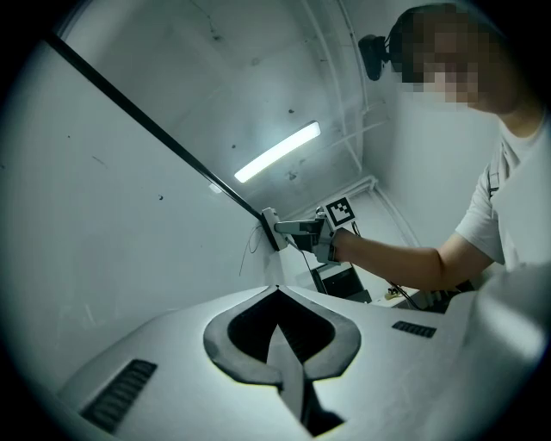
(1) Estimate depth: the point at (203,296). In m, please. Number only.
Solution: 0.091
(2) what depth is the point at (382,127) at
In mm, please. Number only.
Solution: 1607
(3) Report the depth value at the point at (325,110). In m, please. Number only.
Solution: 1.705
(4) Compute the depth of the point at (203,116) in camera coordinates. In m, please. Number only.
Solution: 1.407
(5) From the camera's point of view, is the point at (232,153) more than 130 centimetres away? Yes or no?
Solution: Yes
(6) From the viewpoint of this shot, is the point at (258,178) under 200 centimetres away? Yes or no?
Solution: No
